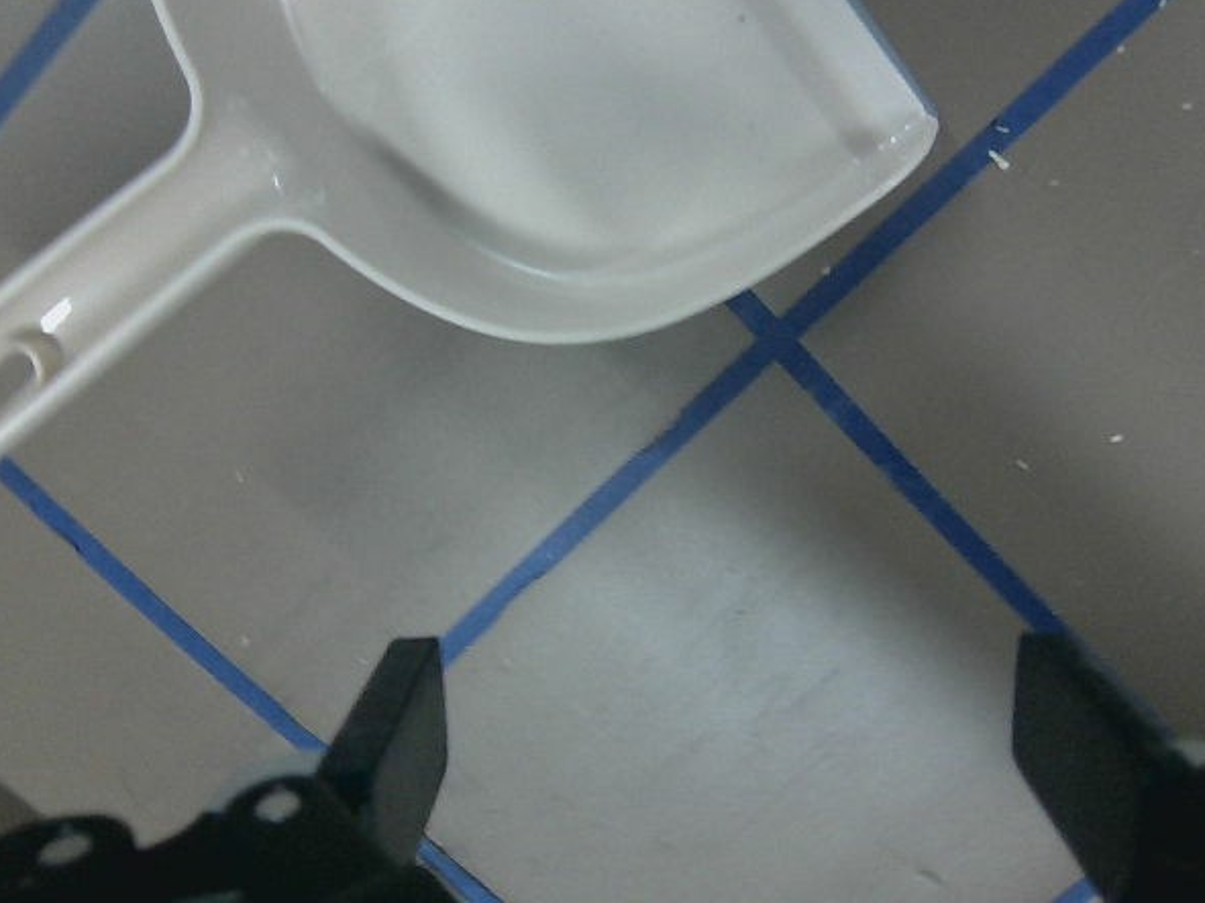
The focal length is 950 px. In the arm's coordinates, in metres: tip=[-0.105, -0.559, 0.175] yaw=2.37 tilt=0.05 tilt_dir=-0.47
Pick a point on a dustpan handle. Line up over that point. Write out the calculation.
Dustpan handle: pixel (135, 259)
Going straight down, the gripper lands at: (727, 410)
Error right in the image ≈ -0.167 m
Error up in the image ≈ 0.059 m
Image right, in the arm's axes = (cos(yaw), sin(yaw)) = (cos(2.37), sin(2.37)) = (-0.717, 0.697)
Image up, in the arm's axes = (-sin(yaw), cos(yaw)) = (-0.697, -0.717)
Move = error right × image right + error up × image up = -0.167 × (-0.717, 0.697) + 0.059 × (-0.697, -0.717) = (0.079, -0.159) m
New position = tip + move = (-0.105, -0.559) + (0.079, -0.159) = (-0.026, -0.718) m
Length of the move = √(0.079² + (-0.159)²) = 0.178 m
Already lined up (within 0.02 m)? 0.178 ≥ 0.02, so no
